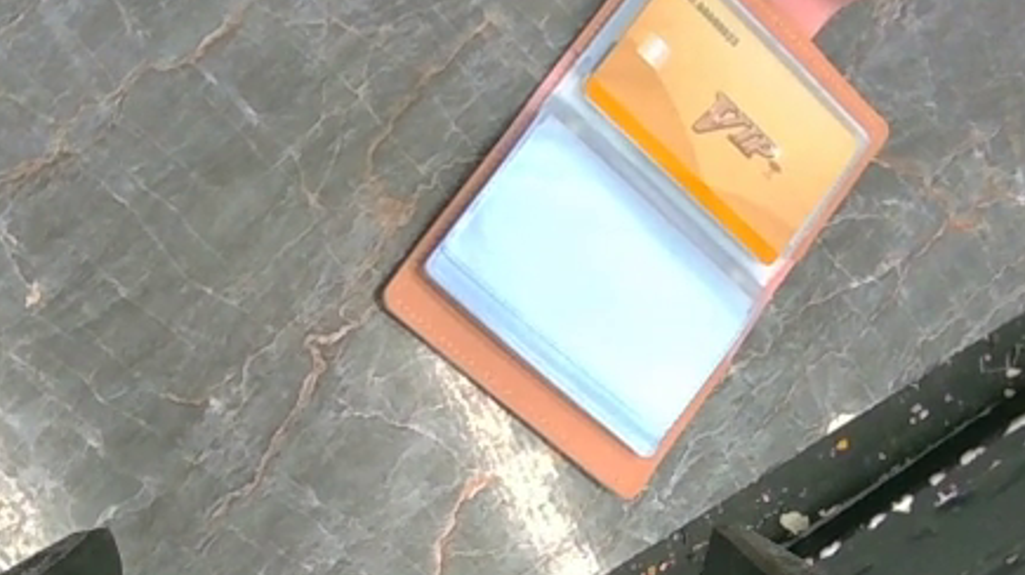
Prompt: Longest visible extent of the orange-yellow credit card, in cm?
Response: 8.7 cm.

